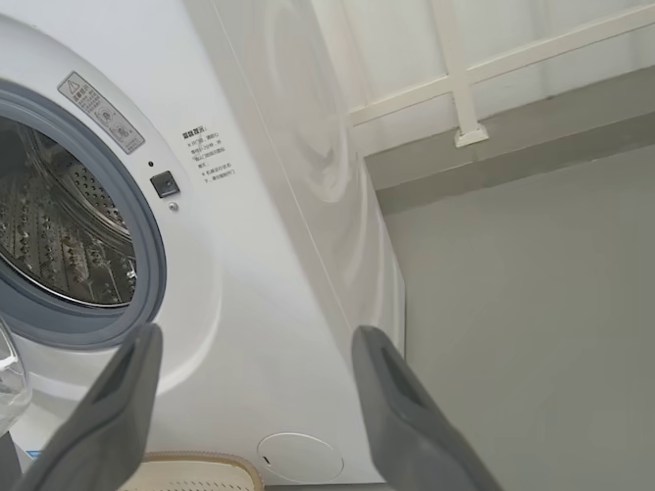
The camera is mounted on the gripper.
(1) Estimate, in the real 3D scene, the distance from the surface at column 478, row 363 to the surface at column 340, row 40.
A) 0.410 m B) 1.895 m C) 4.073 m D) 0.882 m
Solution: D
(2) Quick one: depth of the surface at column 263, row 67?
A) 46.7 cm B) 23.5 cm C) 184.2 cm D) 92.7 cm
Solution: A
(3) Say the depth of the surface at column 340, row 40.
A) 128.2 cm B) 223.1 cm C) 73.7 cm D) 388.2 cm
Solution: A
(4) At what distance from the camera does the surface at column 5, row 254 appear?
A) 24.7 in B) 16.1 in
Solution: A
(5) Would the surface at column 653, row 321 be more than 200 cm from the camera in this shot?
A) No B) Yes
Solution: A
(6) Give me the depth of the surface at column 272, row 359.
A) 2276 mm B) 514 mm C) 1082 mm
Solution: B
